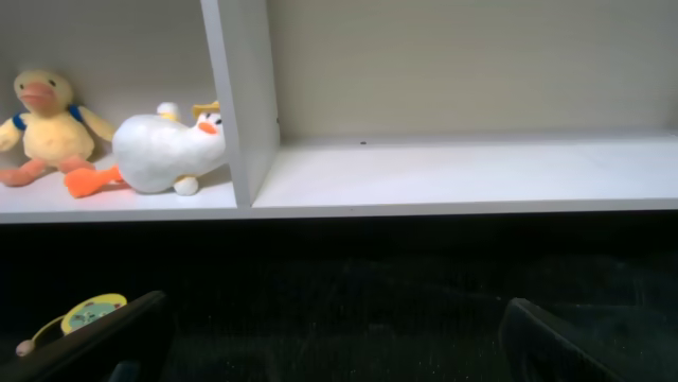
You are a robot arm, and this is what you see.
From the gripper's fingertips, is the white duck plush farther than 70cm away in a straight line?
No.
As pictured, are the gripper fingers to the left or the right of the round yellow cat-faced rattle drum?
right
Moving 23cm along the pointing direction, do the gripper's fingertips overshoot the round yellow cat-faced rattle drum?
Yes.
